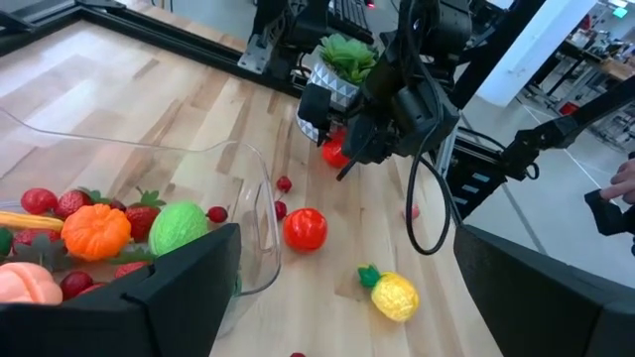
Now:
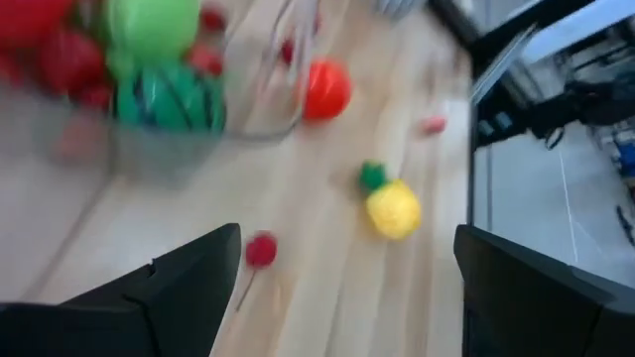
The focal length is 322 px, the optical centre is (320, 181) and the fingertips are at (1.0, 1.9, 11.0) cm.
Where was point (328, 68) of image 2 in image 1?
[306, 215]
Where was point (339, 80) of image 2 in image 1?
[315, 221]
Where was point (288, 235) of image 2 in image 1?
[315, 348]
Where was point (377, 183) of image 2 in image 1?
[374, 281]
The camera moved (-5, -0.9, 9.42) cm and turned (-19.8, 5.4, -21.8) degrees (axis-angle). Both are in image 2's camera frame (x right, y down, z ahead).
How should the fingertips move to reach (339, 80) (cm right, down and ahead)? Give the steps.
Match in image 1: (315, 221)
Lens distortion: small
With the camera's turn undone = (315, 221) rotated by (19.8, -5.4, 21.8) degrees = (291, 100)
Shift in x = 291 − 339 = -48 px
Pixels from centre = 291 − 320 = -29 px
Depth = (focal length × move right − pixels from centre × move ahead) ÷ shift = (322 × (-5) − (-29) × 9.42) ÷ (-48) = (-1610 − (-273.18)) ÷ (-48) = -1336.82 ÷ (-48) = 27.9 cm
Right of the camera = (x − centre x) × depth ÷ focal length = (339 − 320) × 27.9 ÷ 322 = 1.6 cm
Down from the camera = (y − centre y) × depth ÷ focal length = (80 − 181) × 27.9 ÷ 322 = -8.8 cm
From the fingertips = (right, down, depth) − fingertips = (1.6, -8.8, 27.9) − (1.0, 1.9, 11.0) = (0.6, -10.7, 16.9) cm
Would the fingertips close on that exact spot? no
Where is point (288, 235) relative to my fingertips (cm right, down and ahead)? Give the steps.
Match in image 1: (315, 348)
Lens distortion: small
With the camera's turn undone = (315, 348) rotated by (19.8, -5.4, 21.8) degrees = (250, 210)
Shift in x = 250 − 288 = -38 px
Pixels from centre = 250 − 320 = -70 px
Depth = (focal length × move right − pixels from centre × move ahead) ÷ shift = (322 × (-5) − (-70) × 9.42) ÷ (-38) = (-1610 − (-659.4)) ÷ (-38) = -950.6 ÷ (-38) = 25.0 cm
Right of the camera = (x − centre x) × depth ÷ focal length = (288 − 320) × 25.0 ÷ 322 = -2.5 cm
Down from the camera = (y − centre y) × depth ÷ focal length = (235 − 181) × 25.0 ÷ 322 = 4.2 cm
From the fingertips = (right, down, depth) − fingertips = (-2.5, 4.2, 25.0) − (1.0, 1.9, 11.0) = (-3.5, 2.3, 14.0) cm
Would the fingertips close on that exact spot? no
